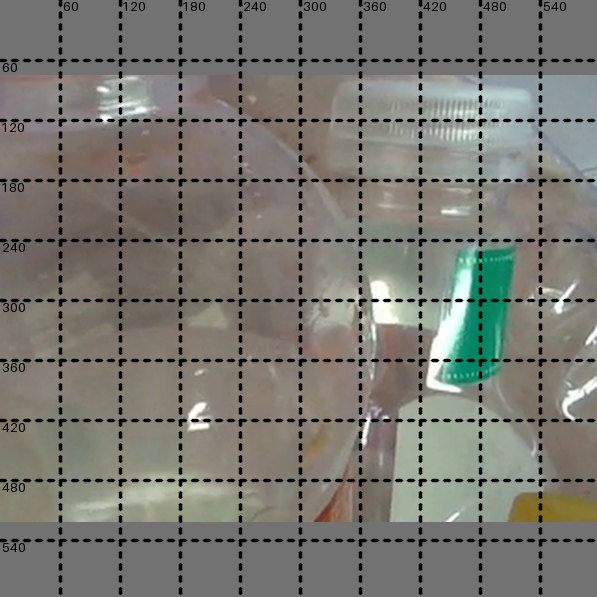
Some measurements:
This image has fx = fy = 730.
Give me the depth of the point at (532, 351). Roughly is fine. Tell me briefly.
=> It's 23 centimetres away.
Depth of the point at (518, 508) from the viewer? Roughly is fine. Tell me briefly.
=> The point at (518, 508) sits about 10 centimetres away.
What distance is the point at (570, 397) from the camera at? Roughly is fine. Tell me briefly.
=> It's roughly 22 centimetres from the lens.
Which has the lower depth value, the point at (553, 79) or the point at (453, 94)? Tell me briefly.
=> the point at (453, 94)
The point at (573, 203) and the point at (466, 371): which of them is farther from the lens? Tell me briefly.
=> I think the point at (573, 203).
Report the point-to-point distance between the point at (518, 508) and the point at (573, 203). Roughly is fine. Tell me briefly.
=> Around 14 centimetres, point to point.
